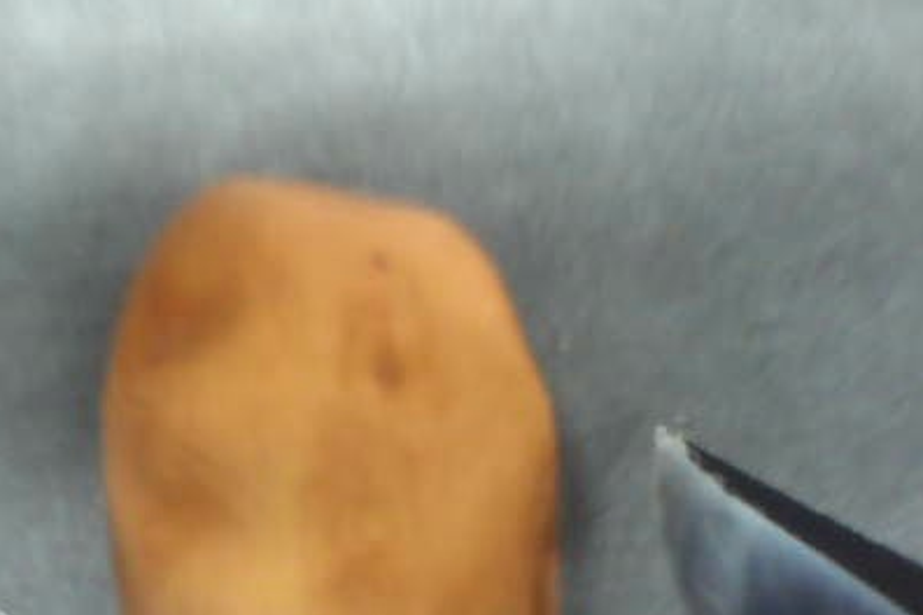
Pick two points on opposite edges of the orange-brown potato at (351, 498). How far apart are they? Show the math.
Actual span ~ 5.8 cm
Opposite edges: (106, 498), (560, 498)
Span in pixels = 560 - 106 = 454 px
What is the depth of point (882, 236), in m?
0.19
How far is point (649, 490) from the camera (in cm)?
17.2
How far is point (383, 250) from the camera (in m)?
0.13
